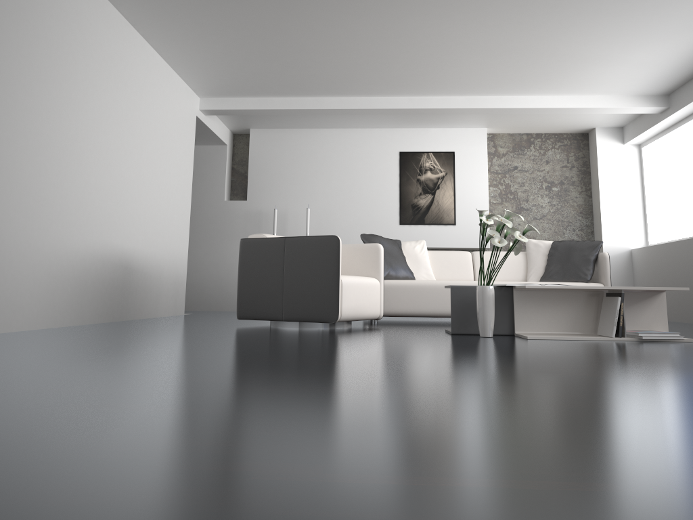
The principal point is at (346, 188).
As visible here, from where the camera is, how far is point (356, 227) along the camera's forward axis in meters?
7.98

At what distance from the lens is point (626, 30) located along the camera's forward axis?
201 inches

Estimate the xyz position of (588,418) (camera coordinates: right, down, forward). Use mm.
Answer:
(506, 480, 1246)

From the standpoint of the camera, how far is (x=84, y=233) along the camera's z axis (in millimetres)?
4346

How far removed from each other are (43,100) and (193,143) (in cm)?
299

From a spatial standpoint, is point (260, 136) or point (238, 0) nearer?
point (238, 0)

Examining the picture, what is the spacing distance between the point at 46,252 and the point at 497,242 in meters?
2.86

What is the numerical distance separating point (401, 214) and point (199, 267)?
281 centimetres

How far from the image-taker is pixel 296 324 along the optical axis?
4.33 meters

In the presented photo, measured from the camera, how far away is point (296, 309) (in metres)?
4.27

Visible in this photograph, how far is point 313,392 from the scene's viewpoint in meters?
1.52

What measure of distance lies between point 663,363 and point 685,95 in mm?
4945

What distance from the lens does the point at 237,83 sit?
6.52 metres

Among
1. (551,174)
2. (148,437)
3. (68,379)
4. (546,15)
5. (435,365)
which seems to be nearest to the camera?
(148,437)

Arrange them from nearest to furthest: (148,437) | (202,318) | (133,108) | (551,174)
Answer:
(148,437) < (133,108) < (202,318) < (551,174)

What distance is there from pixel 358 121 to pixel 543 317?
456cm

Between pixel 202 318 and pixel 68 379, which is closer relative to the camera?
pixel 68 379

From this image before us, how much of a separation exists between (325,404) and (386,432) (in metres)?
0.30

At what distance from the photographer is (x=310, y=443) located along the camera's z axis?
1.00 meters

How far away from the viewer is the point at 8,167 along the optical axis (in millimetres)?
3458

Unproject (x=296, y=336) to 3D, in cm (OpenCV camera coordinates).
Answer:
(-29, 87, 351)

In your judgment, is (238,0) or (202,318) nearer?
(238,0)

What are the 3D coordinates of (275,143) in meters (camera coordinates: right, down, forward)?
(-0.98, -0.62, 8.26)
